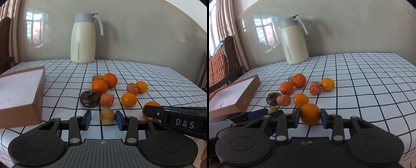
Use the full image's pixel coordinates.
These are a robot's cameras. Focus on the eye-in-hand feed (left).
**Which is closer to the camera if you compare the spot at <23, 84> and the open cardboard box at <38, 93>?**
the open cardboard box at <38, 93>

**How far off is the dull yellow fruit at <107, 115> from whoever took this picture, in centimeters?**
around 13.7 cm

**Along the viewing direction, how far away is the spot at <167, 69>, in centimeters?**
around 56.3 cm

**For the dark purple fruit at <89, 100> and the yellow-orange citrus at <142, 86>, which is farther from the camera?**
the yellow-orange citrus

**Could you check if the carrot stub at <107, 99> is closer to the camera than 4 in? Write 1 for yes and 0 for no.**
0

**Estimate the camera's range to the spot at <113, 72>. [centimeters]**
around 39.0 cm

